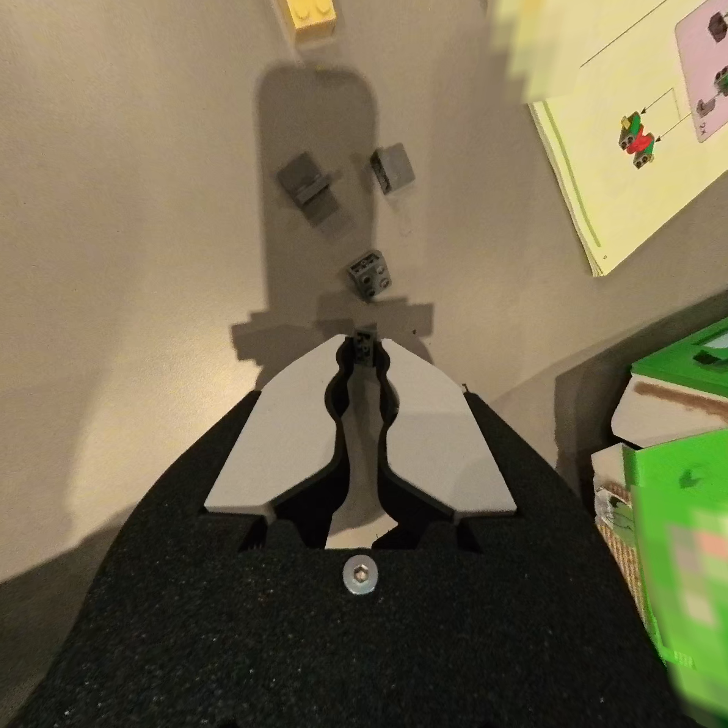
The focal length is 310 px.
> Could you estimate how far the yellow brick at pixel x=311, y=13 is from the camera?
~0.109m
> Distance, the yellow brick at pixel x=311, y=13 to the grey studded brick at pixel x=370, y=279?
~0.094m
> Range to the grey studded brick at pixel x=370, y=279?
~0.139m
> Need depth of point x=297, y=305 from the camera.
~0.141m
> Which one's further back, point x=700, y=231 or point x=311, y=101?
point x=700, y=231
